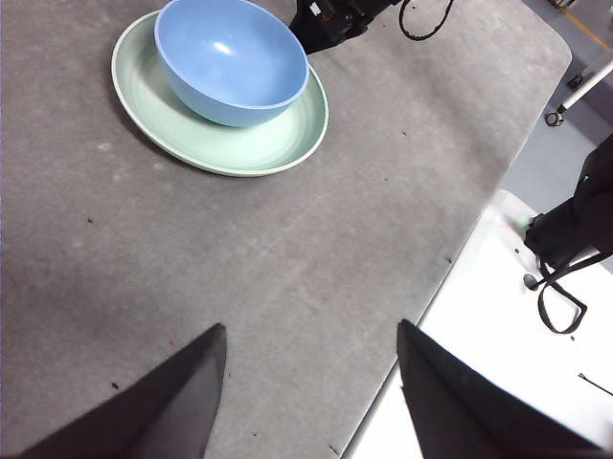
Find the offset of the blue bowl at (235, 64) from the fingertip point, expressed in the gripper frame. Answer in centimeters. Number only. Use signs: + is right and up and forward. -8.1, 7.4, 37.3
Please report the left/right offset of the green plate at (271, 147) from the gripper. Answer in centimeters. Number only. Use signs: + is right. -4.2
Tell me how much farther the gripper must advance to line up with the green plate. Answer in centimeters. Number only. 31.8
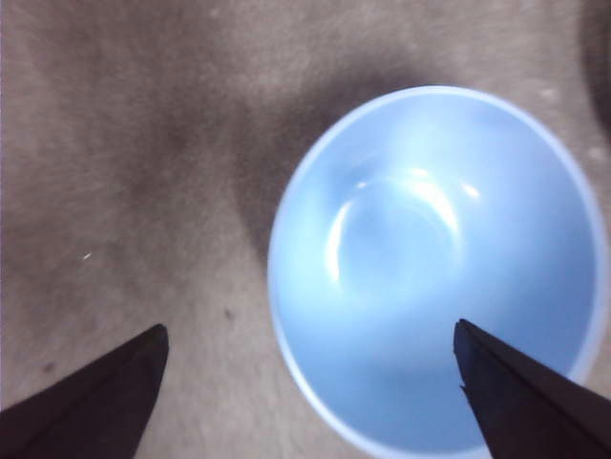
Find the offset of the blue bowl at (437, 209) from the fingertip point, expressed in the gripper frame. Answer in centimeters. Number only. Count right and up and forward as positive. 5.9, 0.7, 9.3
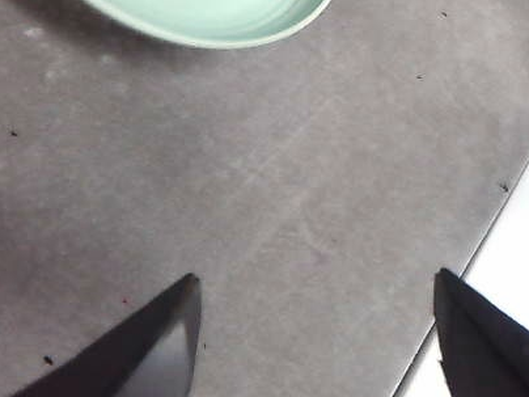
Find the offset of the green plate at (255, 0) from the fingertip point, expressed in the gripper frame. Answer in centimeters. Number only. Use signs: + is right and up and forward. -4.5, 2.2, 31.4
